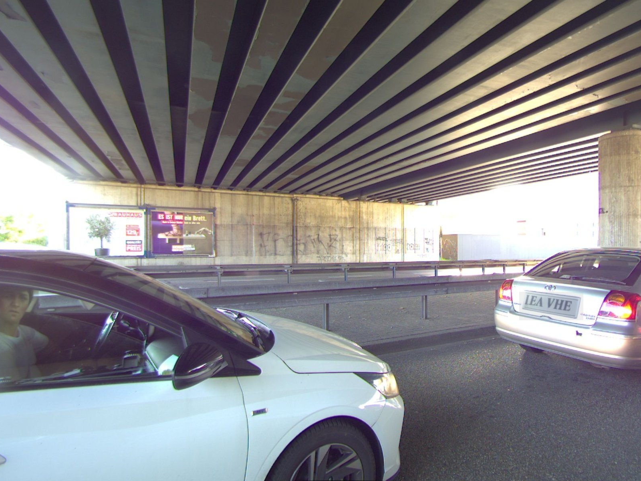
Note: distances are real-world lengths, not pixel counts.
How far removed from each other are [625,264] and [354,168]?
1702 centimetres

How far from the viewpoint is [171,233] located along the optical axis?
2403 cm

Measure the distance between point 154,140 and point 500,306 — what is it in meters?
13.9

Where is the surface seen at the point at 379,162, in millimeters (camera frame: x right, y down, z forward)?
(2828, -3598, 18735)

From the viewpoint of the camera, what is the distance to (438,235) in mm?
34673

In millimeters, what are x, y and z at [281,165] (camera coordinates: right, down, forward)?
(-1910, -3557, 19570)

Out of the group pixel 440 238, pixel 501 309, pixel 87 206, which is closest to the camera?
pixel 501 309

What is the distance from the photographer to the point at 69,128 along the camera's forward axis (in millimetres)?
13713

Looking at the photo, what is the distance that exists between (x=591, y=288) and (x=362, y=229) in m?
26.4

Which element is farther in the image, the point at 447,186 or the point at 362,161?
the point at 447,186

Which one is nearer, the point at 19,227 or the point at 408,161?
the point at 408,161

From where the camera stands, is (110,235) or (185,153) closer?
(185,153)

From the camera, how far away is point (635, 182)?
38.3 ft

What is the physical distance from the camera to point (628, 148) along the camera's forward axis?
11701mm

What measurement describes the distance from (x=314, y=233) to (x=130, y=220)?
11.7 m

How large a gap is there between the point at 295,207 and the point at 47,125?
53.1 feet

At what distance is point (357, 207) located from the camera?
30212 mm

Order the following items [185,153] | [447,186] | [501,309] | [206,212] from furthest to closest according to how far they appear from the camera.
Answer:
1. [447,186]
2. [206,212]
3. [185,153]
4. [501,309]

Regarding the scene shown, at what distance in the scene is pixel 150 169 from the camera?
24.2 metres

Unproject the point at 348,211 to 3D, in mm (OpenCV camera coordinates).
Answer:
(2126, -2094, 29834)

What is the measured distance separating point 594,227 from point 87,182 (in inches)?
937

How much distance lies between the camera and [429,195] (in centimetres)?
3210

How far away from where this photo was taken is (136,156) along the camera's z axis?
18.0 metres
